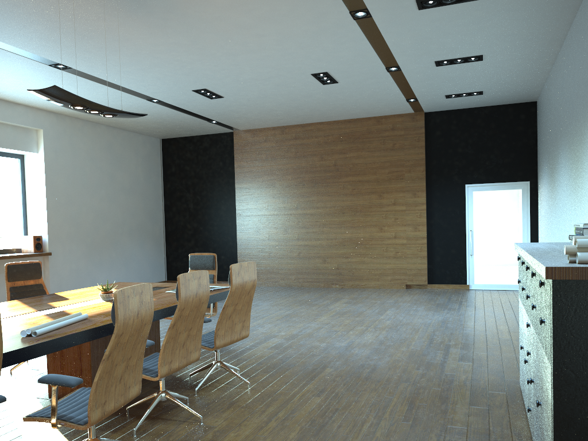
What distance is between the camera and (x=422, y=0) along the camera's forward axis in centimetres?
521

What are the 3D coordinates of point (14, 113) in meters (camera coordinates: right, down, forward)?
(-4.90, -2.28, 8.90)

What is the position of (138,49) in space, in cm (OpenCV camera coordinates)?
(-196, -246, 642)

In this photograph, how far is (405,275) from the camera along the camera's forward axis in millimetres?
10856

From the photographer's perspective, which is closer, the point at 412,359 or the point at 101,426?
the point at 101,426

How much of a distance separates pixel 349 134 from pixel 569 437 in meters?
9.49

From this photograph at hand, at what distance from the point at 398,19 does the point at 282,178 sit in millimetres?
6258

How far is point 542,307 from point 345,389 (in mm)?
2250

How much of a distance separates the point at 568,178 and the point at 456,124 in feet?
14.2

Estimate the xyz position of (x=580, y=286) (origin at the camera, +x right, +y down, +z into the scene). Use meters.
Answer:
(1.23, 0.18, 2.17)

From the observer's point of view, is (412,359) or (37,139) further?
(37,139)

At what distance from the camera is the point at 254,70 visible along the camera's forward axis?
7.44m

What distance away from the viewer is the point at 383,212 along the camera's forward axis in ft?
36.0

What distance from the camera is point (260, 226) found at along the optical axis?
1198 cm

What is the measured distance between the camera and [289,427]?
3.63 meters

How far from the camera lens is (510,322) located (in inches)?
277

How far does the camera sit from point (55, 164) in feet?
32.0

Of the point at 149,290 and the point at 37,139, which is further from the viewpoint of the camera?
the point at 37,139

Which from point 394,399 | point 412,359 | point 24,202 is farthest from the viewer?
point 24,202

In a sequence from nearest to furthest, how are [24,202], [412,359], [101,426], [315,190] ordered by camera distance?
[101,426] → [412,359] → [24,202] → [315,190]

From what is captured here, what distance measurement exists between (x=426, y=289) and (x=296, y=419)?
7446mm

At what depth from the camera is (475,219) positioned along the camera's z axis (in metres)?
10.4

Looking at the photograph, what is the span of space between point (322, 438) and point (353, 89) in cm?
659
